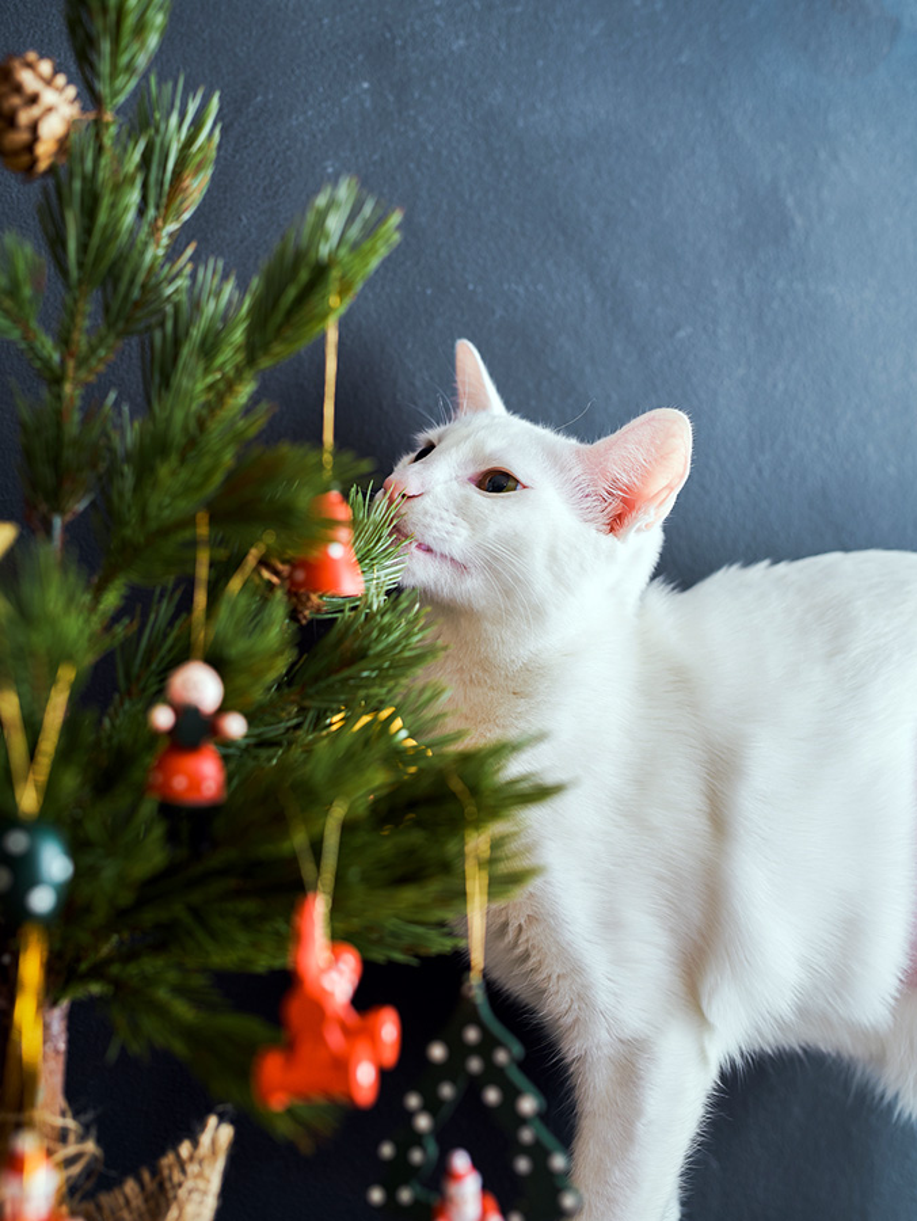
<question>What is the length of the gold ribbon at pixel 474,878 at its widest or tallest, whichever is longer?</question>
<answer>Roughly 6.3 cm.</answer>
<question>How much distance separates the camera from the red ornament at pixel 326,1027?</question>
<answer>Roughly 40.2 cm.</answer>
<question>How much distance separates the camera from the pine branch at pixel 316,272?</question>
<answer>Roughly 45.6 cm.</answer>
